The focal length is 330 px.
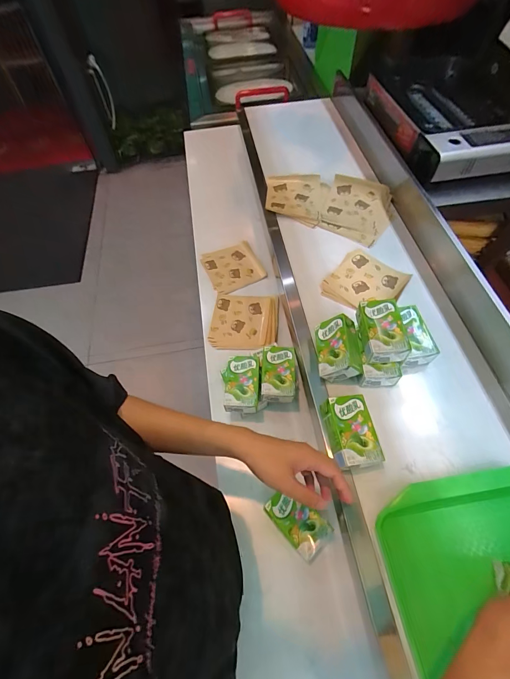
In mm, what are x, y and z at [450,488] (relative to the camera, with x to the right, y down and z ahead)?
(285, 217, 476)

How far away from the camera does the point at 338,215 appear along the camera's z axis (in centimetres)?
82.9

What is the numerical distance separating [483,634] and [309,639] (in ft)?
1.008

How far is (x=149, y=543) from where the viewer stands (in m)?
0.260

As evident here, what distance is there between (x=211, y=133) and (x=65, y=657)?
5.037 ft

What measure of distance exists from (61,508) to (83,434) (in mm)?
56

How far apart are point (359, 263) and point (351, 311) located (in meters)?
0.133

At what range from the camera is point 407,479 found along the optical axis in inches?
20.09

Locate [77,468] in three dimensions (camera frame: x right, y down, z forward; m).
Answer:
(-0.123, 0.090, 0.227)

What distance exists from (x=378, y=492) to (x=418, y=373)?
0.776 ft

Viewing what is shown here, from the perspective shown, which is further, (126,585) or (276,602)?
(276,602)

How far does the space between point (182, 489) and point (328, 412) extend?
0.872ft

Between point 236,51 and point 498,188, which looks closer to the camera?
point 498,188

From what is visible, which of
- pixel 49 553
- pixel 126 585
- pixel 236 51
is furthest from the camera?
pixel 236 51

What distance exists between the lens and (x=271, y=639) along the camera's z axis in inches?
20.33

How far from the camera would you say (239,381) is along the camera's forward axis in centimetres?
64.3

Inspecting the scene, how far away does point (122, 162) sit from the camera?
2.407m

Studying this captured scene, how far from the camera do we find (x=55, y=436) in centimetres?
22.7

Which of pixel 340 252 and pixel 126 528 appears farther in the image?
pixel 340 252

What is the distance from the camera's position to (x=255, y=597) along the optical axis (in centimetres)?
54.3

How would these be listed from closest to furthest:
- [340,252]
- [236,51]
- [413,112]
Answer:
[340,252] → [413,112] → [236,51]

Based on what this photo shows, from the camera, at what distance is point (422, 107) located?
3.421 ft

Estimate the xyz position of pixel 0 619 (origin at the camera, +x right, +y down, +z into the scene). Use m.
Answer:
(-0.126, 0.139, 0.162)
